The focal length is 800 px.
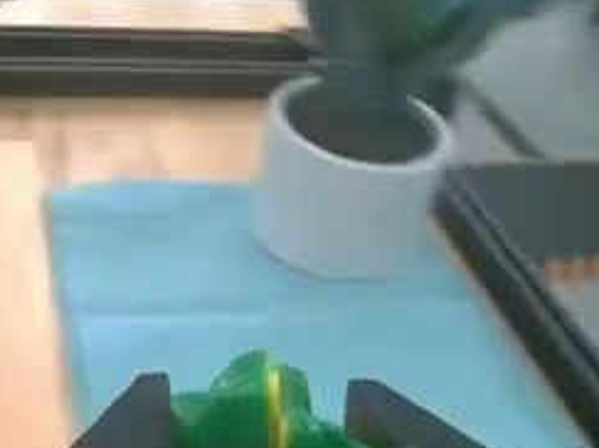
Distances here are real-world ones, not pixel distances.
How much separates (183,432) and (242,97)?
0.53 metres

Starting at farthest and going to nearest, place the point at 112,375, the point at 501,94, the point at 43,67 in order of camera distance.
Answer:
1. the point at 501,94
2. the point at 43,67
3. the point at 112,375

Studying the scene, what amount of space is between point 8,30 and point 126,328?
303mm

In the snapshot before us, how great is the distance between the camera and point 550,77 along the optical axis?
2882 millimetres

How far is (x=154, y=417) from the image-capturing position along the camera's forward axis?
8.9 centimetres

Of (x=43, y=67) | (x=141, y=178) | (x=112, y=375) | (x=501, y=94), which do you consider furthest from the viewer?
(x=501, y=94)

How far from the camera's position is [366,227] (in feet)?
1.41

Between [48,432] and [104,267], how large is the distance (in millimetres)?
110

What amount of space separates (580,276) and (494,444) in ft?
5.66

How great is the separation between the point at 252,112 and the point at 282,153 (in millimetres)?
166

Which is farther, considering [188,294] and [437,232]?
[437,232]

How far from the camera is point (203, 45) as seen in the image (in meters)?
0.62

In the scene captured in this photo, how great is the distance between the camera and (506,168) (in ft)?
7.60

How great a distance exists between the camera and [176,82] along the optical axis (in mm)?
580

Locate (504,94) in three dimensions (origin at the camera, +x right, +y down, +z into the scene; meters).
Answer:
(0.630, -0.404, 2.721)

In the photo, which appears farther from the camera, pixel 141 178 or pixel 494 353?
pixel 141 178

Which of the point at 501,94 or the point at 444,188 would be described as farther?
the point at 501,94

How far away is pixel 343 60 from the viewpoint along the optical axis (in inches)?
15.93

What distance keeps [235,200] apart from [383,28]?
0.488ft

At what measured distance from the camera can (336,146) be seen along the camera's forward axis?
0.43 m

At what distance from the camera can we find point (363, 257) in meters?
0.44

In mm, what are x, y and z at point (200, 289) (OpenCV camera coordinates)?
(-52, 34, 416)

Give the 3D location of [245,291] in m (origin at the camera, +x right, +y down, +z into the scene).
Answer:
(-0.030, 0.036, 0.424)
